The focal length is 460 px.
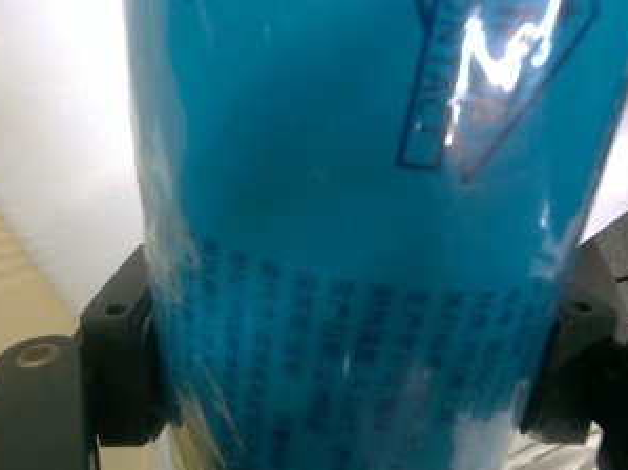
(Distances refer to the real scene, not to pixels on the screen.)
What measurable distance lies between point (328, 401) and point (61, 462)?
3.3 cm

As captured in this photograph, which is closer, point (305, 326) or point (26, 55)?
point (305, 326)

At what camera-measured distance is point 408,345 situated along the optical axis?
5.9cm

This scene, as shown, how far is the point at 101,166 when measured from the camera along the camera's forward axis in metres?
0.288

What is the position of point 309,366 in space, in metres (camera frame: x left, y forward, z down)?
(0.001, 0.061, 0.017)

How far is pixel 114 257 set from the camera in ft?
0.966

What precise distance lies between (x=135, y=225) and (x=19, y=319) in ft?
0.317

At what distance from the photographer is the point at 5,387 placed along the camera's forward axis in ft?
0.188

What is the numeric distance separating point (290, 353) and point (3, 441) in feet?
0.116

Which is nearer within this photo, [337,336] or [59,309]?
[337,336]

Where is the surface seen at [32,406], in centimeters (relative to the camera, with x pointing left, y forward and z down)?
(3.6, 5.5, 2.2)

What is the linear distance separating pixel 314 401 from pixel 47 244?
0.918 feet

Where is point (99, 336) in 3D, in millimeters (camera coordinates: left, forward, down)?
(34, 70, 16)

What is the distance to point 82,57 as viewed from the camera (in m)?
0.280

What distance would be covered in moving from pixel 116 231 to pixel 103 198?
0.077 ft

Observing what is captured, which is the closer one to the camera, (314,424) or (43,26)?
(314,424)

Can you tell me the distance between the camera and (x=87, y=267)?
11.43 inches

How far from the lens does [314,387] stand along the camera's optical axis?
6.2cm

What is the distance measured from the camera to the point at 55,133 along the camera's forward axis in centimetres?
27.9

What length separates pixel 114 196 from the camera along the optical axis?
292 millimetres

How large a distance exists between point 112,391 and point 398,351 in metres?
0.046
